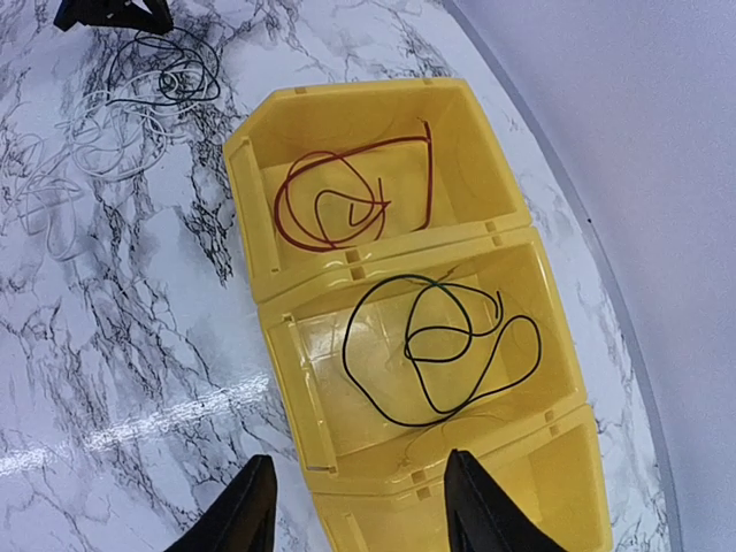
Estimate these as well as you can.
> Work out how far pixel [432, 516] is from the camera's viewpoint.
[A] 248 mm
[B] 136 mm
A
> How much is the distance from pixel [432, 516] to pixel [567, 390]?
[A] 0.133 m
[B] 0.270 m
A
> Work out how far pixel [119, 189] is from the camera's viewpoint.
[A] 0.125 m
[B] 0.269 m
B
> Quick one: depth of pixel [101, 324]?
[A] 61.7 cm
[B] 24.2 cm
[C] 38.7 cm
B
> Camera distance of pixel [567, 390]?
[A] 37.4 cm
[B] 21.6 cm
B
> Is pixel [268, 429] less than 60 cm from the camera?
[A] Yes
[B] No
A
